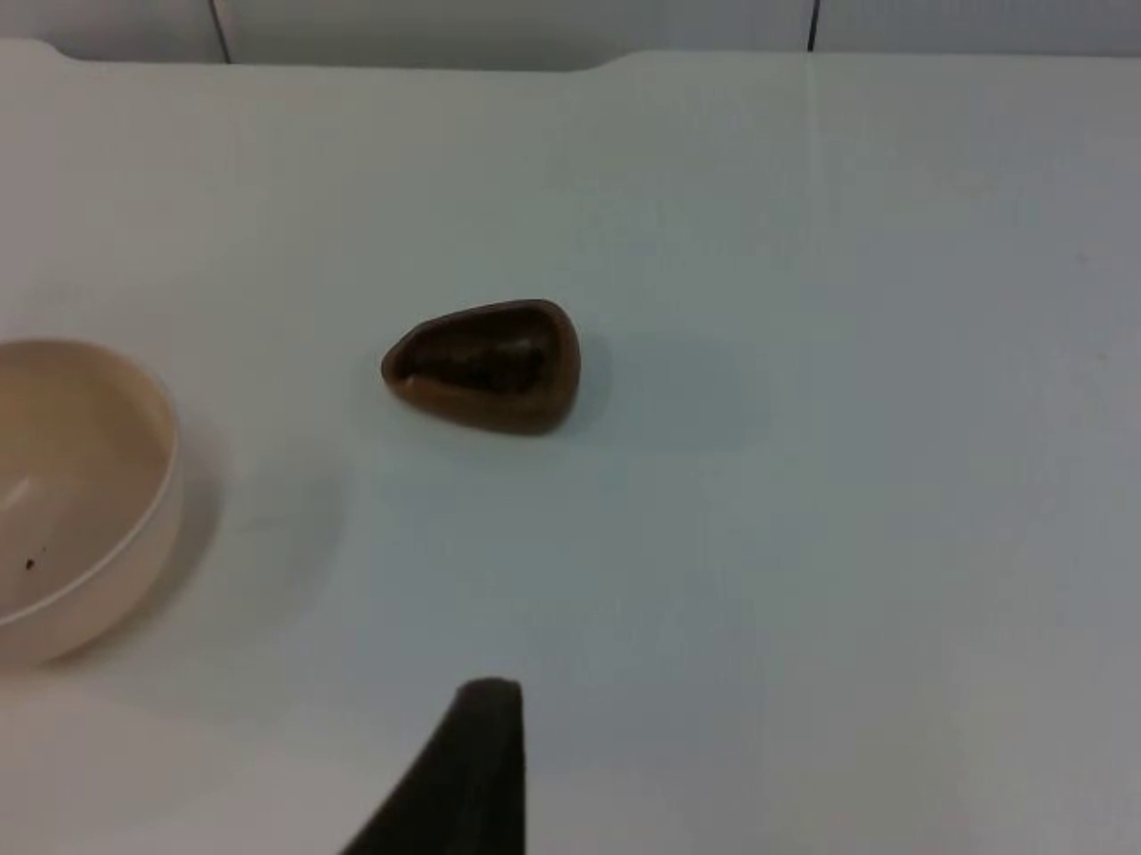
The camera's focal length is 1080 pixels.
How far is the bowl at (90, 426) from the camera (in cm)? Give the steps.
Actual span ~ 12.3 cm
Edges: (90, 344), (90, 640)
Span in pixels = 640 - 344 = 296 px
Depth = focal length * actual span / span in pixels = 1080 * 12.3 / 296 = 44.9 cm
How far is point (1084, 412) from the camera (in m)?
0.51
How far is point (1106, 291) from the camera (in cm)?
56.1
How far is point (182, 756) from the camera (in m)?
0.41
